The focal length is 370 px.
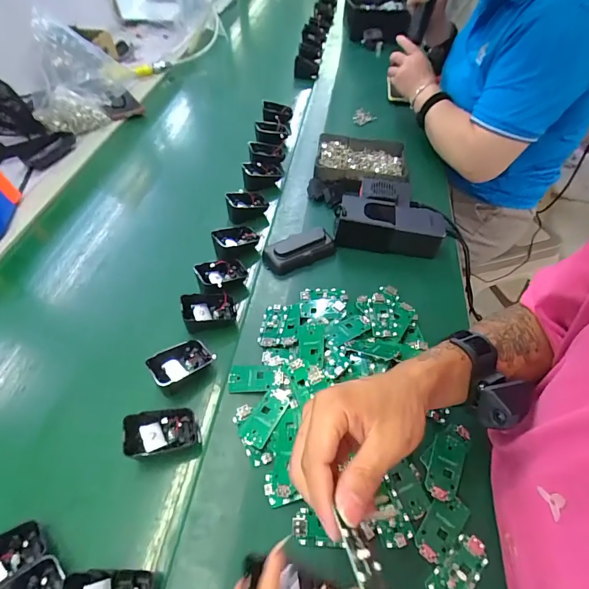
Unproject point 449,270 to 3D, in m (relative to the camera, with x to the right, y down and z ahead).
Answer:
(0.230, -0.036, 0.556)

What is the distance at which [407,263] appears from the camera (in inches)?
22.58

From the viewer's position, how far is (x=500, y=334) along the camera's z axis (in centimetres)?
35.5

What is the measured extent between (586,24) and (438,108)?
225mm

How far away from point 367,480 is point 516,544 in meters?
0.185

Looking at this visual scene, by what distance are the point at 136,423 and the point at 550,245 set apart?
3.341 ft

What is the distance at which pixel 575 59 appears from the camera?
56.6 centimetres

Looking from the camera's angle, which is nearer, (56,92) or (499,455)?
(499,455)

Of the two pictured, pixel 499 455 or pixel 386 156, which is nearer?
pixel 499 455

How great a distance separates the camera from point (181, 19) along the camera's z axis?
1209mm

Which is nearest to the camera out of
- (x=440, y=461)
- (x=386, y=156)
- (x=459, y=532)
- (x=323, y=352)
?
(x=459, y=532)

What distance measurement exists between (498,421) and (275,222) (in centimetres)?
43.3

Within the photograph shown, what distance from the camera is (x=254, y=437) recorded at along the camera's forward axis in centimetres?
39.0

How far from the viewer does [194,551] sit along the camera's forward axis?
0.334 meters

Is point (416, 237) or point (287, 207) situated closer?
point (416, 237)

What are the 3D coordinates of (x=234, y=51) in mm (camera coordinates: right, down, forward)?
(-220, -890, 1370)

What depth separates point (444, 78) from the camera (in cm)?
76.5

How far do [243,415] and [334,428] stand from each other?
189 mm

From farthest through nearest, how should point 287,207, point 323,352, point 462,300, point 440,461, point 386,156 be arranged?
point 386,156, point 287,207, point 462,300, point 323,352, point 440,461

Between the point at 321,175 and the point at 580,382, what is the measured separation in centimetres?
49.2

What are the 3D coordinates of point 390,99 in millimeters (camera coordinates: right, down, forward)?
(230, -468, 896)

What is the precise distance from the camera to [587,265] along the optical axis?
0.307 meters

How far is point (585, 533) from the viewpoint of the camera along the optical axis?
0.776 ft
